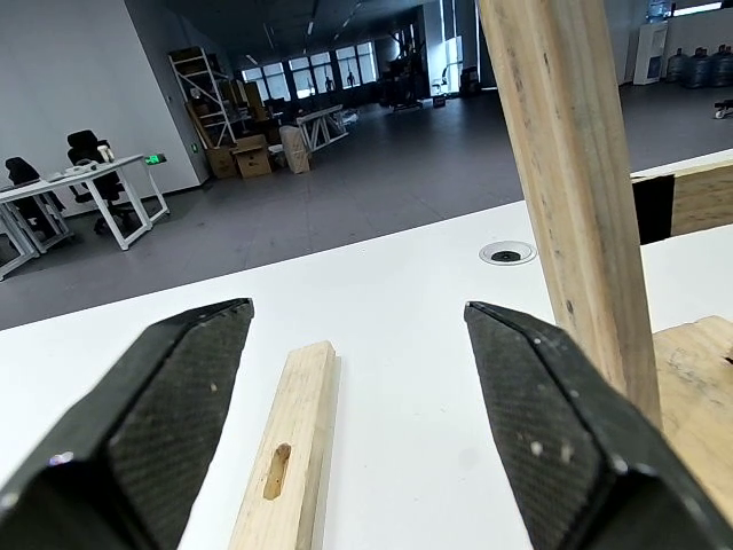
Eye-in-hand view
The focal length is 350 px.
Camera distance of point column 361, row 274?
Around 411 millimetres.
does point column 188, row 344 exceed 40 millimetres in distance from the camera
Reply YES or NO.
YES.
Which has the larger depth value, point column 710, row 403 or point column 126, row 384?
Point column 710, row 403.
